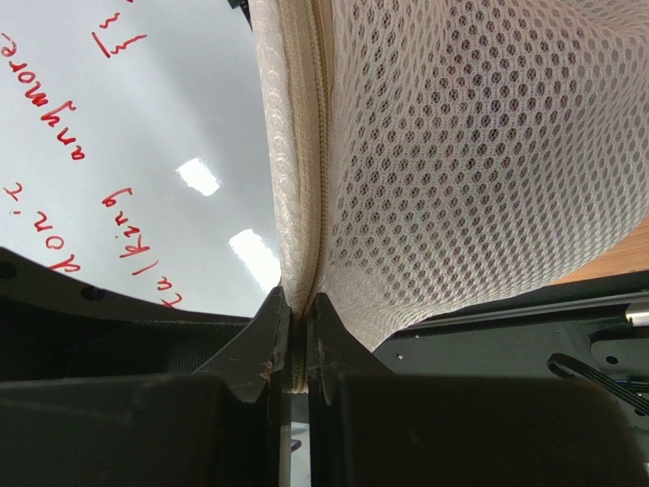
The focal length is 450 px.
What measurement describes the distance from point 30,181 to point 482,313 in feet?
1.19

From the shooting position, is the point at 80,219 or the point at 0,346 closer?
the point at 0,346

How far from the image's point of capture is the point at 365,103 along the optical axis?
12.6cm

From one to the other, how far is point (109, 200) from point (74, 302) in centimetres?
19.0

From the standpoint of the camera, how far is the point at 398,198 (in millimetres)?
139

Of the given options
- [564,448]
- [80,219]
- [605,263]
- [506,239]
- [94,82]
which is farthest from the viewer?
[80,219]

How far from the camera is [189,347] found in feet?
0.61

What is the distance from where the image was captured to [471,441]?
1.24 inches

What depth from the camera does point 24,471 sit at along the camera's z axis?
29 mm

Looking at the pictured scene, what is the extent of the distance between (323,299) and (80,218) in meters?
0.30

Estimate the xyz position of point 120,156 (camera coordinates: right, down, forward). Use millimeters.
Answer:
(-153, -65, 329)

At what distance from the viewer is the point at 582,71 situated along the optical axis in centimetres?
14.6

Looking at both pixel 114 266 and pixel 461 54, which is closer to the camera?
pixel 461 54

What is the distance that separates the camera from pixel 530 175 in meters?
0.15

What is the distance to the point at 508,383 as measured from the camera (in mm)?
34

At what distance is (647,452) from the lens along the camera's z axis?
305 millimetres

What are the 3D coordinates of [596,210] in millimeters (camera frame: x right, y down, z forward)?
(98, -12, 166)

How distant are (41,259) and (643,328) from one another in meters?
0.43

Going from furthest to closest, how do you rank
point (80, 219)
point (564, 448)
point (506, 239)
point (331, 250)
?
1. point (80, 219)
2. point (506, 239)
3. point (331, 250)
4. point (564, 448)

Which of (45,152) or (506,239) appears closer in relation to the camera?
(506,239)

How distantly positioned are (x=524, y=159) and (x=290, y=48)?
88 millimetres

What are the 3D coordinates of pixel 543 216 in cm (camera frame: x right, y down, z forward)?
(7.5, -0.9, 15.9)

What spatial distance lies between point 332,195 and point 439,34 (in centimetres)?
5.8
